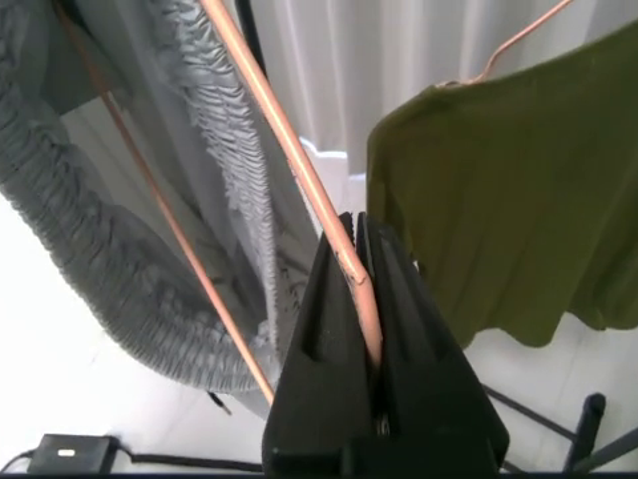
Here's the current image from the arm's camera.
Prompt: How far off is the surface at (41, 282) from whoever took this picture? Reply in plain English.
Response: Around 1.50m.

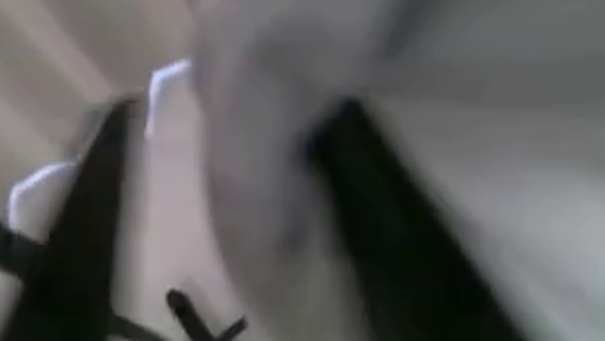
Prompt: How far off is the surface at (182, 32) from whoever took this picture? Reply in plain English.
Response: Around 1.34m.

